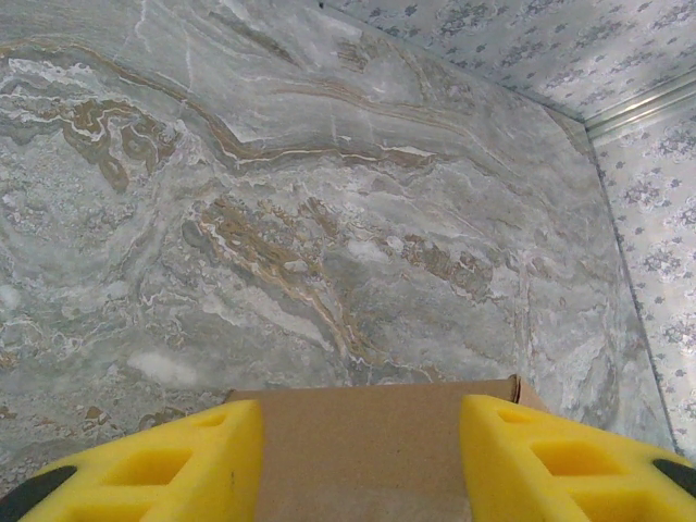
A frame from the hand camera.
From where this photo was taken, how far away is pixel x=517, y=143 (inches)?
about 20.1 in
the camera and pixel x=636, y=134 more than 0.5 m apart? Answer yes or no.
yes
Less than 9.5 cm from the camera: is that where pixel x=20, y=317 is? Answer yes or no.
no
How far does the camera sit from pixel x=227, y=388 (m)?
about 0.223 m
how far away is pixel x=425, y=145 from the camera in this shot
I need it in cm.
about 38.7 cm
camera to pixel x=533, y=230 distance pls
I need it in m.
about 0.482 m
